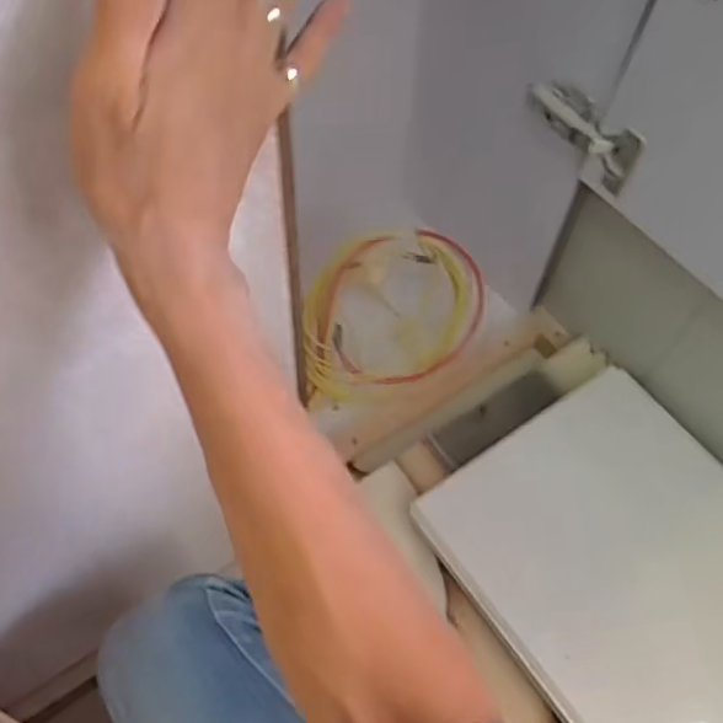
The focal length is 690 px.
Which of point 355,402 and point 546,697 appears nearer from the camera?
point 546,697

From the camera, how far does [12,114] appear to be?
0.880 ft

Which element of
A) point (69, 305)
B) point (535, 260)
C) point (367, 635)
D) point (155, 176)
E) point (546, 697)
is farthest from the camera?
point (535, 260)

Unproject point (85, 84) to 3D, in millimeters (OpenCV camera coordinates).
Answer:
(-92, -93, 230)

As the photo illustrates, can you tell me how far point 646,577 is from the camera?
680 millimetres

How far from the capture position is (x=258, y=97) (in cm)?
27.9

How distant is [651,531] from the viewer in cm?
69.0

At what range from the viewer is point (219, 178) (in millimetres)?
272

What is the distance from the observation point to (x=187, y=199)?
0.854 feet

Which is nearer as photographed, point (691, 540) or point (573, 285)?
point (691, 540)

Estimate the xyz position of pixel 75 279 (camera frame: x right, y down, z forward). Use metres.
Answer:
(-0.140, -0.040, 0.337)

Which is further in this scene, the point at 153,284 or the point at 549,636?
the point at 549,636

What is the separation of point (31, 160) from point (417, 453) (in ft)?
1.606

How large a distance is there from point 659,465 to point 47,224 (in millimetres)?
608

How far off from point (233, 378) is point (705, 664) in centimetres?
59.1

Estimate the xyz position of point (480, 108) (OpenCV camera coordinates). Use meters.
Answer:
(0.128, -0.272, 0.740)

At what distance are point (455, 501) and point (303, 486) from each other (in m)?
0.420

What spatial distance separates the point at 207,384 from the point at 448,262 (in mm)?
515

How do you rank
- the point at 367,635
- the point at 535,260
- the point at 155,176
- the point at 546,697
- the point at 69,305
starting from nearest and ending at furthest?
the point at 155,176 < the point at 367,635 < the point at 69,305 < the point at 546,697 < the point at 535,260

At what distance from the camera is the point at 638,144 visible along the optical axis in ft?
1.823

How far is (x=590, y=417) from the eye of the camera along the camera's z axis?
71.0 centimetres

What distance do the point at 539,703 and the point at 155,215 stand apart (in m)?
0.526

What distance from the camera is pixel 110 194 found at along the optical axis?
249mm
